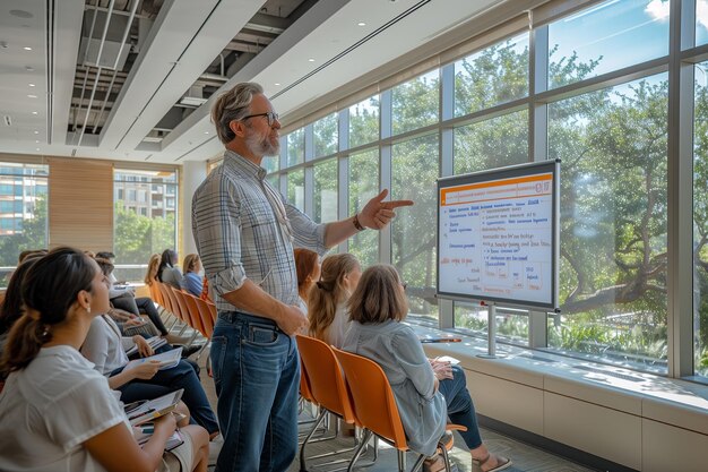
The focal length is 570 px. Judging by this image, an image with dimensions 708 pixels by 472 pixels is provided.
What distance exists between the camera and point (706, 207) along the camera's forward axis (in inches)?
136

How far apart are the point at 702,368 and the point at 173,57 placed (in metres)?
5.41

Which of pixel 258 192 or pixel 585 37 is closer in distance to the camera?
pixel 258 192

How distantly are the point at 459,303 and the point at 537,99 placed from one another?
2072mm

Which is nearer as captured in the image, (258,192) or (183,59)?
(258,192)

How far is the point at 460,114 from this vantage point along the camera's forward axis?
547 centimetres

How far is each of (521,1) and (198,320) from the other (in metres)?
4.52

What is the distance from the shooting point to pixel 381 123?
21.9ft

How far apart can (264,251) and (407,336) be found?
1.13m

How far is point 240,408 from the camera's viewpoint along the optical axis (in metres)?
1.70

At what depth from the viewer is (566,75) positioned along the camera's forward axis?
4.41 metres

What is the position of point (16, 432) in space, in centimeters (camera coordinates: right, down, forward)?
(-77, 45, 129)

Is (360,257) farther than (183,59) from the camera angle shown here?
Yes

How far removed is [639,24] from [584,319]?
6.88 feet

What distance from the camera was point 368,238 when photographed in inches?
280

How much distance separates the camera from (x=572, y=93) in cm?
431

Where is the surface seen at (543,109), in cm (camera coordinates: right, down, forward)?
(153, -102, 460)

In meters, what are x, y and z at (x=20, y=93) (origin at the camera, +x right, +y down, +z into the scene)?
(-4.27, -1.83, 7.31)

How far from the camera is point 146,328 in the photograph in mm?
6133

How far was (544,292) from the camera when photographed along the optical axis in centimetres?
379

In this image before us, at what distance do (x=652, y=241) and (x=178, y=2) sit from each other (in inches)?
156

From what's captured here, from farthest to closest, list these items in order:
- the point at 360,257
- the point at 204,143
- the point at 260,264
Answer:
1. the point at 204,143
2. the point at 360,257
3. the point at 260,264

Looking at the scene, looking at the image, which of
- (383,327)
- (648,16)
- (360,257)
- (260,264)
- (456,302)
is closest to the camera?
(260,264)
